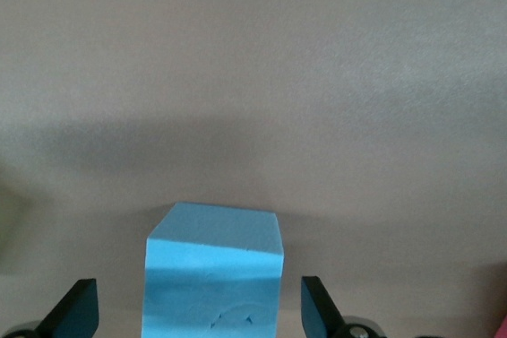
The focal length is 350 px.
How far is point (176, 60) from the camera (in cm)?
19.6
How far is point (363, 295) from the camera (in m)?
0.203
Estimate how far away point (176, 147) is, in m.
0.202
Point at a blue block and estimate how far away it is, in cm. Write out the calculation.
Pixel: (215, 259)
Edges: (145, 281), (279, 295)
Size in pixels = √((279 − 145)² + (295 − 281)²) = 135 px
Real size ≈ 5.6 cm
Depth = focal length × real size / size in pixels = 350 × 5.6 / 135 = 14.5 cm
